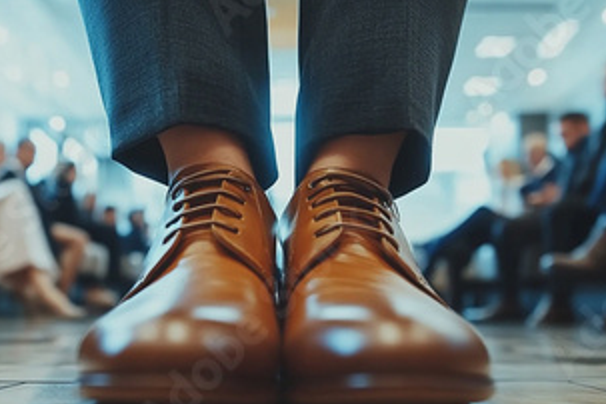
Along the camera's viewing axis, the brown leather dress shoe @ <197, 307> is 421 millimeters out.
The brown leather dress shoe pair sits 454 millimeters from the camera.
